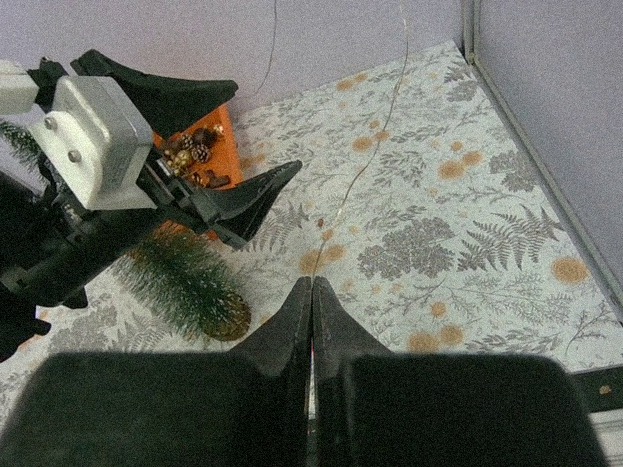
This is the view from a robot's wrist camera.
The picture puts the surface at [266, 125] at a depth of 87.4 centimetres.
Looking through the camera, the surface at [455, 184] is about 62.3 centimetres away.
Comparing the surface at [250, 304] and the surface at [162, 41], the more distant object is the surface at [162, 41].
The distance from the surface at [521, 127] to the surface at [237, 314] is 57.3 centimetres.
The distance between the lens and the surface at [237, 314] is 57.7 centimetres.
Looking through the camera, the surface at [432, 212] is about 60.9 centimetres away.
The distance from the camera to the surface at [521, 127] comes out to 65.8 centimetres.
